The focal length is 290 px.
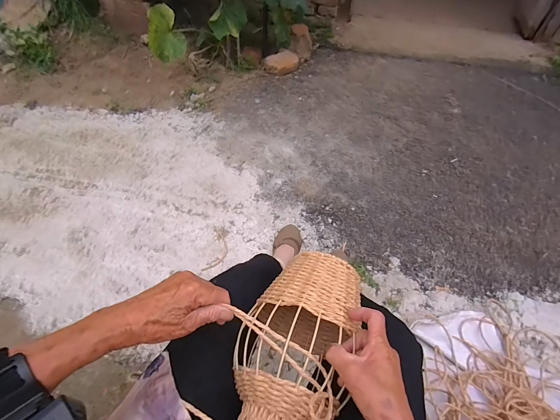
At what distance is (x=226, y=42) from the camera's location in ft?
5.417

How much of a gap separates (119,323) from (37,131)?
1.438m

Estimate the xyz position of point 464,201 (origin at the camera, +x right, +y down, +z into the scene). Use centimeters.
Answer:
(74.9, -3.6, 117.1)

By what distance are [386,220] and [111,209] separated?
1.004 m

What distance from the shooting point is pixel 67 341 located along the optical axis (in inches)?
10.73

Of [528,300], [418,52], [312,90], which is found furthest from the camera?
[418,52]

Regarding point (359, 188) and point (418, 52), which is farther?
point (418, 52)

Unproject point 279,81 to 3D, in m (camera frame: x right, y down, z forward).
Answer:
(-0.004, -0.730, 1.649)

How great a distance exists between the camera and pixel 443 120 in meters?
1.496

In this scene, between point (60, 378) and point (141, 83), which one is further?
point (141, 83)

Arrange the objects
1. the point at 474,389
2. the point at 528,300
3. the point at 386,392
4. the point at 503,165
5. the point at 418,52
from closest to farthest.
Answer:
1. the point at 386,392
2. the point at 474,389
3. the point at 528,300
4. the point at 503,165
5. the point at 418,52

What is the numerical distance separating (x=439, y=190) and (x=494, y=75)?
45.44 inches

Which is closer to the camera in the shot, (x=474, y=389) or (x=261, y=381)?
(x=261, y=381)

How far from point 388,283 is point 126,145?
121.1 cm

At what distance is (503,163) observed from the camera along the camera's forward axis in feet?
4.281

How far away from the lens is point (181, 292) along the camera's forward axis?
326 millimetres

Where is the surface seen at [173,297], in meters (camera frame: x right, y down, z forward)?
(-0.117, 0.097, 0.321)

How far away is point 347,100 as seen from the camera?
5.098 ft

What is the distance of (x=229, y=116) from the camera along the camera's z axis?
4.714ft

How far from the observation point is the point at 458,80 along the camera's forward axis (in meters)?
1.721

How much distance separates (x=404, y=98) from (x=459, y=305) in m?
1.151

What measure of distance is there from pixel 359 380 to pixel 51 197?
1245mm

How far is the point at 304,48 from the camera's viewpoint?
174.2 centimetres
